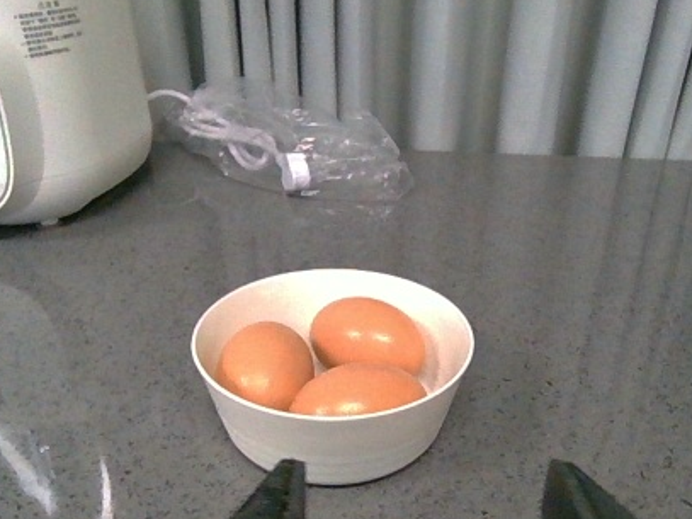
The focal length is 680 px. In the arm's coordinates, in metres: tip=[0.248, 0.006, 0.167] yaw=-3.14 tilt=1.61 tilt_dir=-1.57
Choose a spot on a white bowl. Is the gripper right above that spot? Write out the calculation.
White bowl: pixel (340, 448)
Going straight down, the gripper lands: below the picture
Gap right in the picture ≈ -0.017 m
Gap up in the picture ≈ 0.122 m
Picture right, in the arm's axes = (cos(yaw), sin(yaw)) = (cos(-3.14), sin(-3.14)) = (-1.000, -0.002)
Picture up, in the arm's axes = (-sin(yaw), cos(yaw)) = (0.002, -1.000)
Move = gap right · picture right + gap up · picture up = -0.017 · (-1.000, -0.002) + 0.122 · (0.002, -1.000) = (0.017, -0.122) m
Target = tip + move = (0.248, 0.006) + (0.017, -0.122) = (0.265, -0.116) m
Length of the move = √(0.017² + (-0.122)²) = 0.123 m
Lined up (within 0.02 m)? 0.123 ≥ 0.02, so no
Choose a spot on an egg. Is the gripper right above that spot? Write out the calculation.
Egg: pixel (354, 329)
Going straight down, the gripper lands: below the picture
Gap right in the picture ≈ -0.012 m
Gap up in the picture ≈ 0.194 m
Picture right, in the arm's axes = (cos(yaw), sin(yaw)) = (cos(-3.14), sin(-3.14)) = (-1.000, -0.002)
Picture up, in the arm's axes = (-sin(yaw), cos(yaw)) = (0.002, -1.000)
Move = gap right · picture right + gap up · picture up = -0.012 · (-1.000, -0.002) + 0.194 · (0.002, -1.000) = (0.012, -0.194) m
Target = tip + move = (0.248, 0.006) + (0.012, -0.194) = (0.260, -0.188) m
Length of the move = √(0.012² + (-0.194)²) = 0.194 m
Lined up (within 0.02 m)? 0.194 ≥ 0.02, so no
